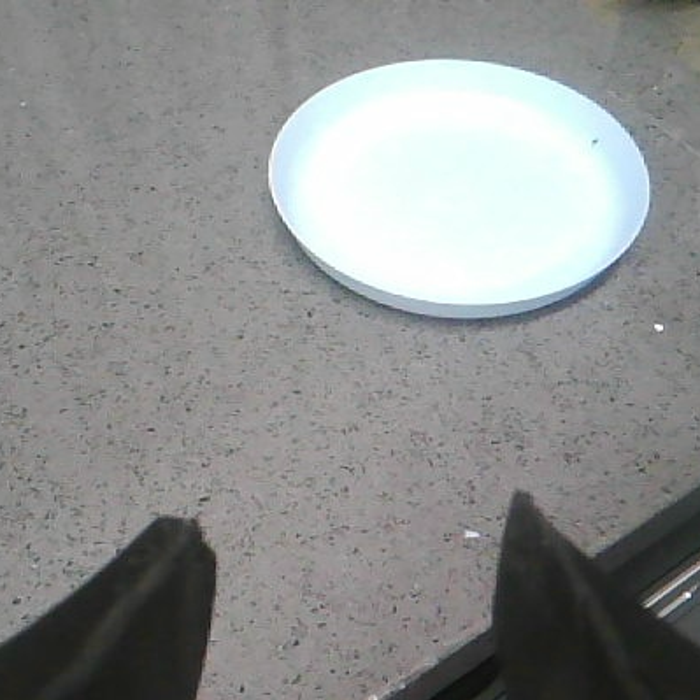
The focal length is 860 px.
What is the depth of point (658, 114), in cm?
48.5
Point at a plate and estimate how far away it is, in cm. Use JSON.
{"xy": [453, 188], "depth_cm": 43.8}
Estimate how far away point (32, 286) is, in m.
0.398
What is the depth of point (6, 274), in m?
0.402
